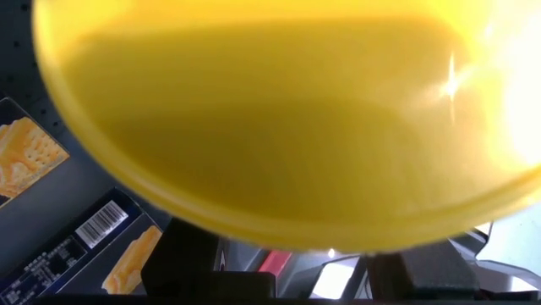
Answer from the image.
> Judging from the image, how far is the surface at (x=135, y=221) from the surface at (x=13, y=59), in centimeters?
approximately 21.5 centimeters
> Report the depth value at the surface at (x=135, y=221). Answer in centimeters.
approximately 21.9 centimeters
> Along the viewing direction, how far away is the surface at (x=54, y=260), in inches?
approximately 7.7 inches
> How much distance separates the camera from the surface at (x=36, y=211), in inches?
approximately 11.6 inches
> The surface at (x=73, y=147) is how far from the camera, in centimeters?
approximately 32.9 centimeters
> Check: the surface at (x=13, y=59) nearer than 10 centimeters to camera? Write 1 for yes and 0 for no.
0
